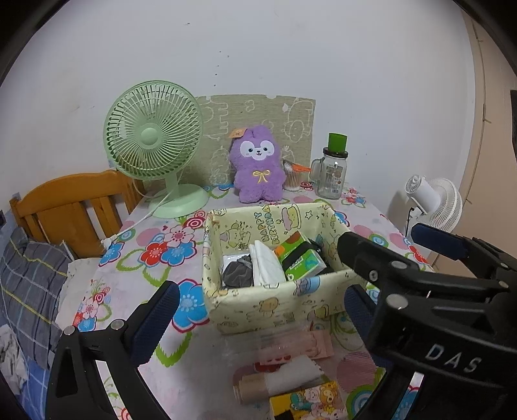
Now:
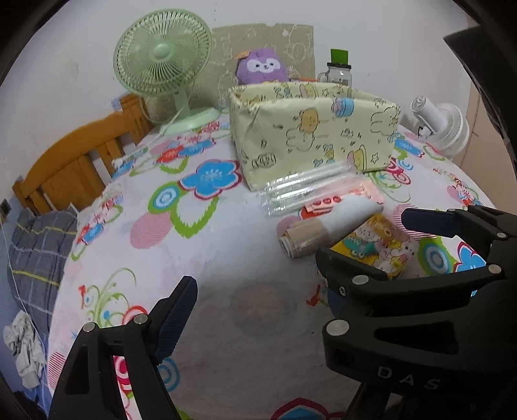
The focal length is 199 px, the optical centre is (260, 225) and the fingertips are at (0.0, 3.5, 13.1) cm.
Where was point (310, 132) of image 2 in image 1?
[270, 310]
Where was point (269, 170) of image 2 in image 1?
[232, 328]
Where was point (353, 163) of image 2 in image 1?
[314, 316]
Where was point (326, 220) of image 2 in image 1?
[270, 381]
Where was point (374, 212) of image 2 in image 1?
[316, 378]
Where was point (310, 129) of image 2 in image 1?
[270, 309]
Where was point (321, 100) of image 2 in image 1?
[283, 287]
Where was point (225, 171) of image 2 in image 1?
[199, 300]
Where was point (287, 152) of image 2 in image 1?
[247, 322]
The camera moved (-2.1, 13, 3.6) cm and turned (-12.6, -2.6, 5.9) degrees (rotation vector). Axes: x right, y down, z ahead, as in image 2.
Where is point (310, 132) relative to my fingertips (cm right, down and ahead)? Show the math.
In image 1: (270, 310)
Lens distortion: too large to triangulate
Estimated depth ≈ 16.9 cm
Right of the camera ≈ 4.7 cm
Down from the camera ≈ -8.8 cm
Offset = (right, down, depth) - fingertips = (4.7, -8.8, 16.9) - (0.0, 3.5, 13.1) = (4.7, -12.3, 3.8) cm
Between the fingers? no
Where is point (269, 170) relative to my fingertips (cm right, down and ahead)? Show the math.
In image 1: (232, 328)
Lens distortion: too large to triangulate
Estimated depth ≈ 19.5 cm
Right of the camera ≈ 0.8 cm
Down from the camera ≈ -5.6 cm
Offset = (right, down, depth) - fingertips = (0.8, -5.6, 19.5) - (0.0, 3.5, 13.1) = (0.8, -9.1, 6.4) cm
Between the fingers? no
